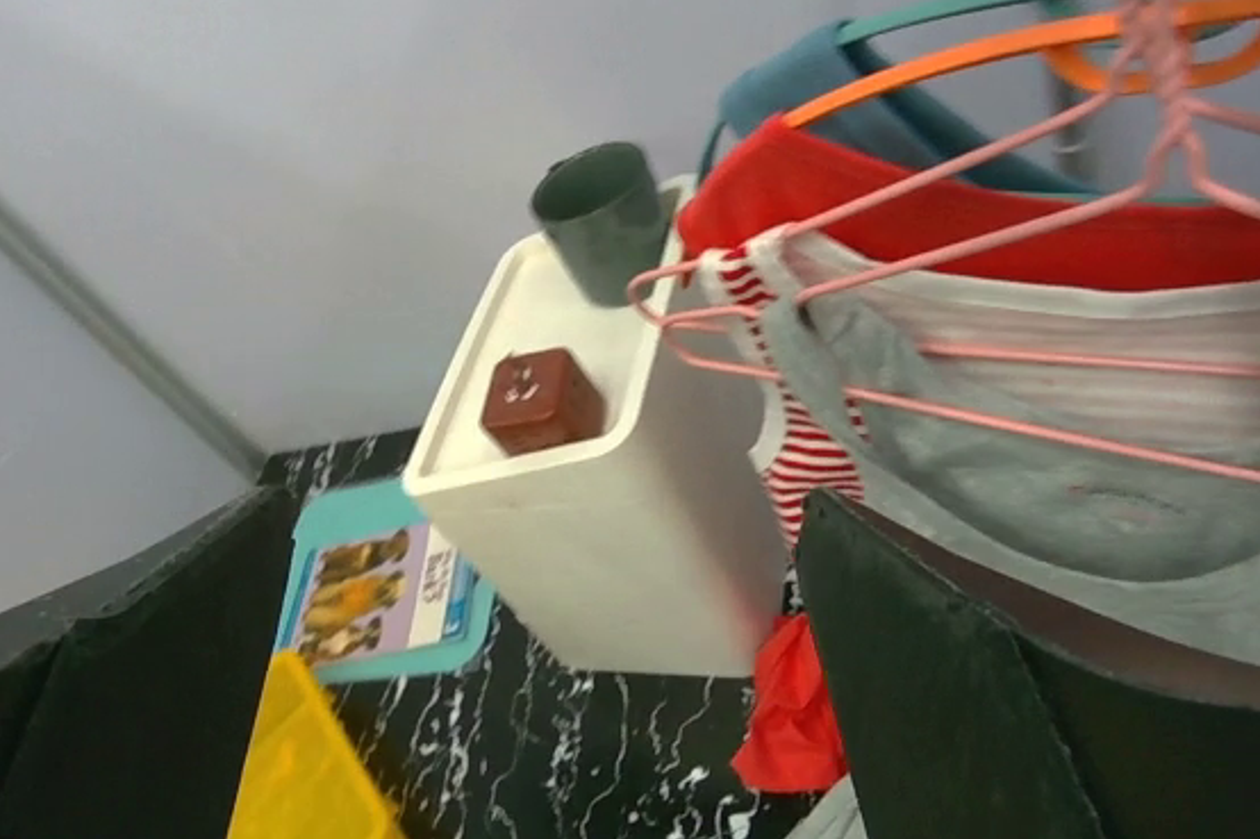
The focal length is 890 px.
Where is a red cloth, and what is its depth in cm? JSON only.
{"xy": [792, 753], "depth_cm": 59.1}
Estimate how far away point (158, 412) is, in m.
1.092
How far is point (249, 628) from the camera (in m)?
0.129
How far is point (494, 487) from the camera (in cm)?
57.0
